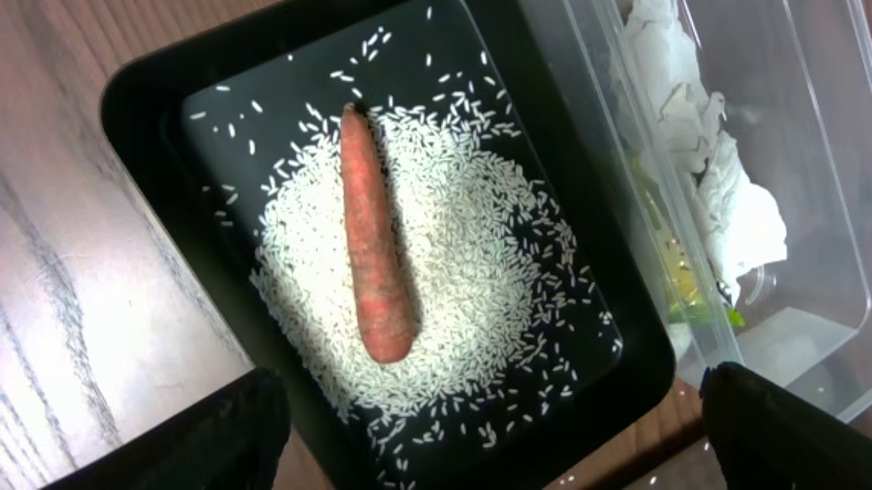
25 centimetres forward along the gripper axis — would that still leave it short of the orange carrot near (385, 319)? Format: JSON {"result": false}
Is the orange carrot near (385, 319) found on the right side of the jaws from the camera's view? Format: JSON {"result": false}
